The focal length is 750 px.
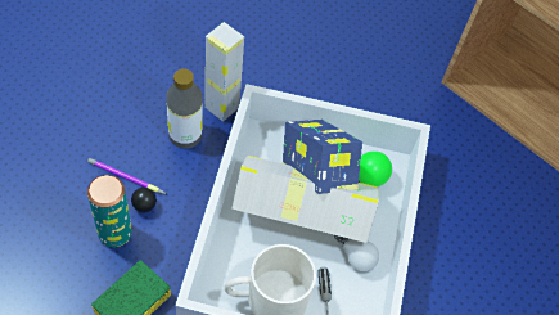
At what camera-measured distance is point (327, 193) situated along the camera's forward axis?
1089mm

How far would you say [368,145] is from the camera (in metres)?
1.281

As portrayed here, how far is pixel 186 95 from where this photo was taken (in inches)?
45.28

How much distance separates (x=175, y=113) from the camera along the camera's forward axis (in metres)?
1.173

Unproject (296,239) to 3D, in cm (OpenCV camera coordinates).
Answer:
(2.6, 12.8, 117.1)

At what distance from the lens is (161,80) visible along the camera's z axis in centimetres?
132.3

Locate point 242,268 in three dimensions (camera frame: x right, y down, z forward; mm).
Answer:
(-57, 168, 1136)

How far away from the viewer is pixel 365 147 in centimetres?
127.9

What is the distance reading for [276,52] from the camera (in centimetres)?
138.0

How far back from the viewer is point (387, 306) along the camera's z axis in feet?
3.568

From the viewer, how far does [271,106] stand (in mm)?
1251
